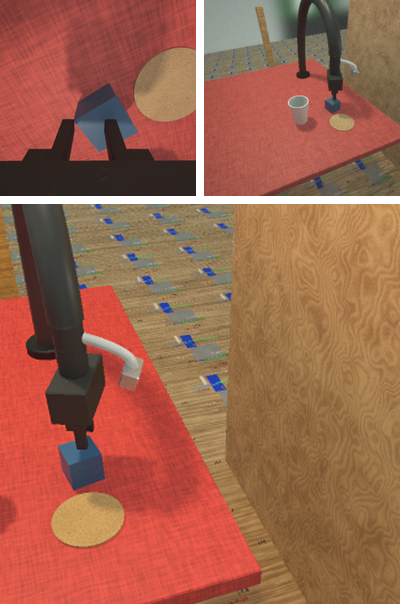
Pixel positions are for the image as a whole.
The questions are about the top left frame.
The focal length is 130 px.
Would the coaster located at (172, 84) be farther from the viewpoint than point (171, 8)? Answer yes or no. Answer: Yes.
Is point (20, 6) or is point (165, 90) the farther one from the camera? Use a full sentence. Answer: Depth comparison of point (20, 6) and point (165, 90): the farther is point (165, 90).
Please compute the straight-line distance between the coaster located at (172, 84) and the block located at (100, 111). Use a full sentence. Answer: The straight-line distance between the coaster located at (172, 84) and the block located at (100, 111) is 106 mm.
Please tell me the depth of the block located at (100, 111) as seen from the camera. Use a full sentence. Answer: The depth of the block located at (100, 111) is 127 mm.
